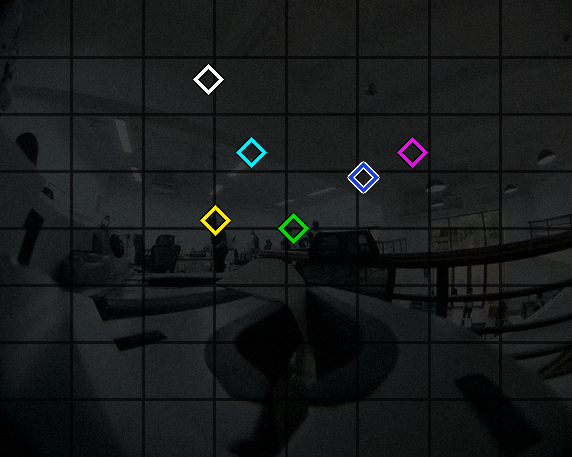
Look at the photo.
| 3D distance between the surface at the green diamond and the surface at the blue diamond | 11 ft. |
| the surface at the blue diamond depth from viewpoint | 11 ft. |
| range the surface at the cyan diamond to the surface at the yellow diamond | 8 ft. |
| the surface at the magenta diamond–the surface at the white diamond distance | 16 ft. |
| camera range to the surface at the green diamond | 20 ft. |
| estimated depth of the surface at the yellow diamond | 12 ft. |
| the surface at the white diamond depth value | 4 ft. |
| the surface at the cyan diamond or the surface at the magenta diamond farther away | The surface at the magenta diamond. |
